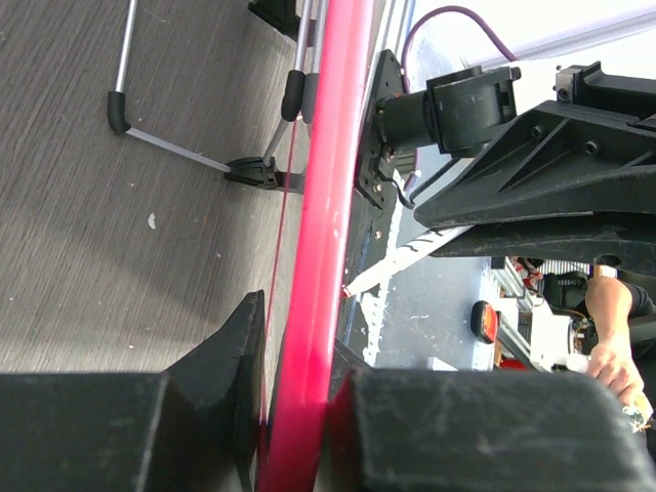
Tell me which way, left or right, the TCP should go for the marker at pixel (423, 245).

I'd say right.

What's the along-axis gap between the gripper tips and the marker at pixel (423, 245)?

2.2 inches more.

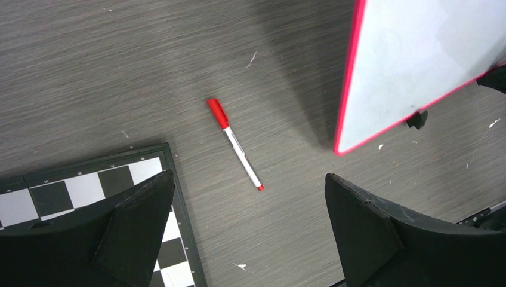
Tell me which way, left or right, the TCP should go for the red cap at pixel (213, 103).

I'd say left.

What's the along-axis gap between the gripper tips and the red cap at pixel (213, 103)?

6.7 inches more.

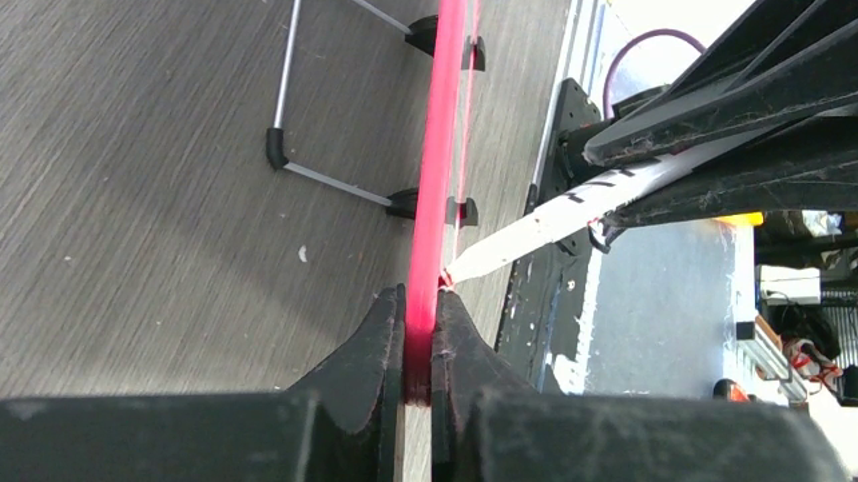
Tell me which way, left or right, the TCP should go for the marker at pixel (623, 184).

I'd say right.

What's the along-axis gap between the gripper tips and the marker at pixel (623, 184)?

0.7 inches more.

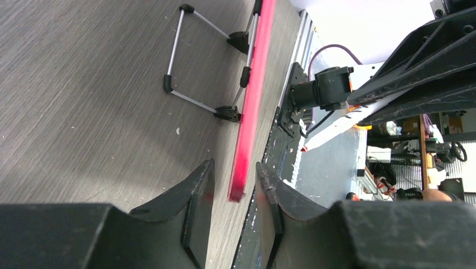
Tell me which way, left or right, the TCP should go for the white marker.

I'd say right.

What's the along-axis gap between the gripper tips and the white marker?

1.5 inches more.

